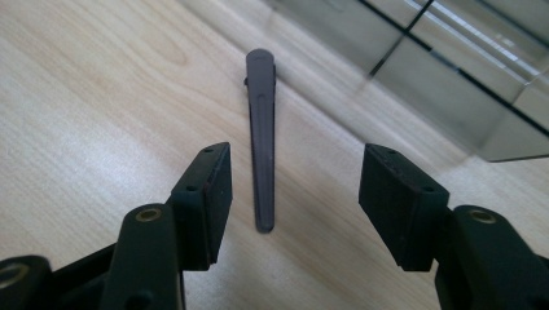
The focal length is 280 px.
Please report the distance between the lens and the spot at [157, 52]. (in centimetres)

about 13.4 centimetres

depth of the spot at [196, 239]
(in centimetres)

about 7.4 centimetres

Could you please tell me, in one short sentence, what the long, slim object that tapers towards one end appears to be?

It appears to be a clip, like a hair clip.

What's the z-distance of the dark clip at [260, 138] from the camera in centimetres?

about 12.2 centimetres

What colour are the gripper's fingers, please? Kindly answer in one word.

Black

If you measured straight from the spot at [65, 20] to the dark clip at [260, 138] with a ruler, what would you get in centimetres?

about 11.5 centimetres

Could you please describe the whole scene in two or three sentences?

A slim, dark grey clip lies on a light wood-grain surface, between the two black fingers of a gripper. In the upper right corner there is a clear or glossy object with dark lines across it.

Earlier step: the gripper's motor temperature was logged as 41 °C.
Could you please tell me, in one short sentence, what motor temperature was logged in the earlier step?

The logged motor temperature was 41 °C.

